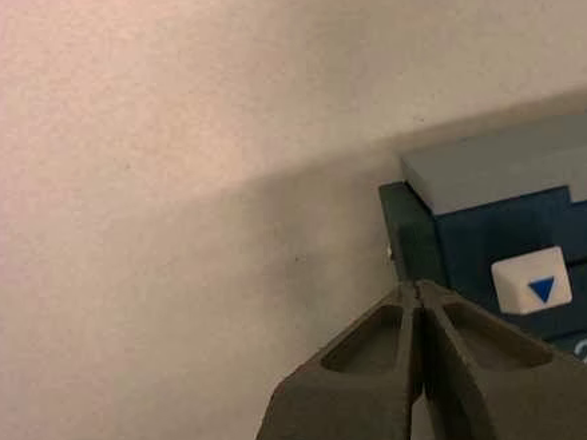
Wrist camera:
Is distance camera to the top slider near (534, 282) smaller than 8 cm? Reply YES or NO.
NO
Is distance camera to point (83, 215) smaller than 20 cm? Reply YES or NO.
NO
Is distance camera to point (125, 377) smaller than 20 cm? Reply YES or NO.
NO
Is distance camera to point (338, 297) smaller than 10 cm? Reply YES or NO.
NO
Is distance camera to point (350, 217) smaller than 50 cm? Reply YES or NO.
YES
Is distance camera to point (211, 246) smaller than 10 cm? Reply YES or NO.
NO
